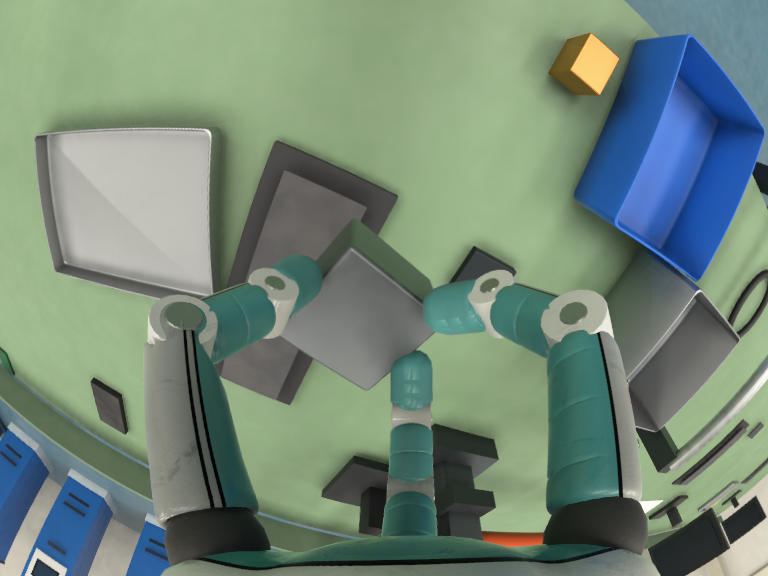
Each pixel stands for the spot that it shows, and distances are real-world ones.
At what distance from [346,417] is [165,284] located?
341 millimetres

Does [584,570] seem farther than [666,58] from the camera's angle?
No

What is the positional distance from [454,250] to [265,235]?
0.679 feet

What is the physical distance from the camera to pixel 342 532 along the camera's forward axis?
808 millimetres

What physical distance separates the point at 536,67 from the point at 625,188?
5.87 inches

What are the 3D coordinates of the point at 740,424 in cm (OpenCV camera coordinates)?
(122.5, 46.9, 63.5)

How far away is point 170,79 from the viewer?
0.273 metres

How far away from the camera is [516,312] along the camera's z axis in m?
0.089

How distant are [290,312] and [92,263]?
0.501m

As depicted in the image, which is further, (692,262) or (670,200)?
(670,200)

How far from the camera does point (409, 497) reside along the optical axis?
106 millimetres

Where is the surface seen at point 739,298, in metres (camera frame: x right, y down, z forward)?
(0.674, 0.020, 0.393)

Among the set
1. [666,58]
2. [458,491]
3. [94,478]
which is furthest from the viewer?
[94,478]

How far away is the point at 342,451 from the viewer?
0.572 metres

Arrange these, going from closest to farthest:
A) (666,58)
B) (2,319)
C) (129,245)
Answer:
(666,58) < (129,245) < (2,319)

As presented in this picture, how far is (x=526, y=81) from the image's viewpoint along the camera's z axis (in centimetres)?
27.8

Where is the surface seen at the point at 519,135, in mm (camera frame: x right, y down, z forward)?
(139, -157, 307)

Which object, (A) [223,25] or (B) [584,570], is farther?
(A) [223,25]

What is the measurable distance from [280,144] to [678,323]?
2.099 feet

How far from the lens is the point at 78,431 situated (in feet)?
1.976

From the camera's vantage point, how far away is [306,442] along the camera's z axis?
22.13 inches

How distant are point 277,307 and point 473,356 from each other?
1.302ft

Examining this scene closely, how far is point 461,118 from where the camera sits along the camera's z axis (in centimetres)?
30.2
